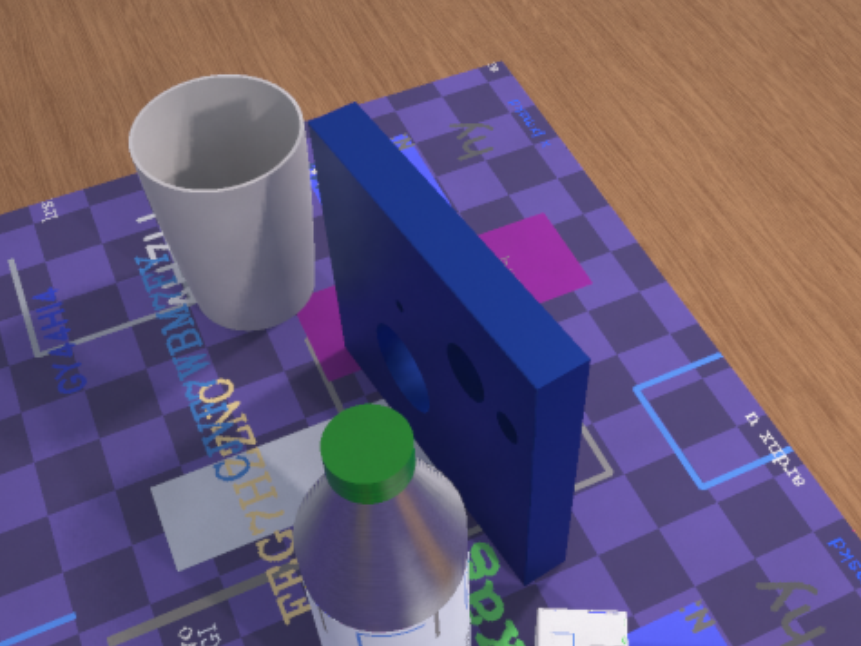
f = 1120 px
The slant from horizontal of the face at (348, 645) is 90 degrees.
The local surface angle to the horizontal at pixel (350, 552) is 64 degrees.
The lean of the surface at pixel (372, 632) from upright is 0 degrees.
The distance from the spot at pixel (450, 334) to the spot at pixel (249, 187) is 14.3 centimetres.
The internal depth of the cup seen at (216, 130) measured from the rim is 11.4 centimetres.
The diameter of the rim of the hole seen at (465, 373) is 2.8 centimetres.
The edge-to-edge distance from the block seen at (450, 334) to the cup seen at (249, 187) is 2.9 centimetres.
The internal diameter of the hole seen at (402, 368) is 4.8 centimetres.
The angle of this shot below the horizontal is 52 degrees.
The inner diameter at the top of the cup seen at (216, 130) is 8.2 centimetres.
